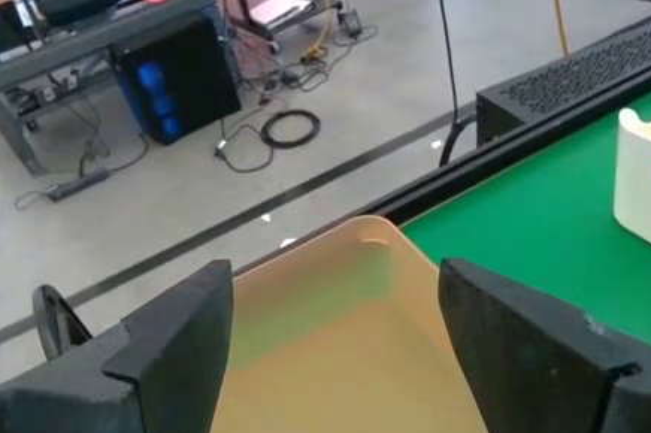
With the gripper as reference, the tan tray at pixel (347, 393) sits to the right.
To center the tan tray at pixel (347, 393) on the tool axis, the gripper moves 0.024 meters to the right and 0.153 meters down.
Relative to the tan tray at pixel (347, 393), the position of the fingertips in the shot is higher.
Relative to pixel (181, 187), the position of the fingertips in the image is lower.
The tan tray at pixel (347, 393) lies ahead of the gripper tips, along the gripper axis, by 0.138 meters.
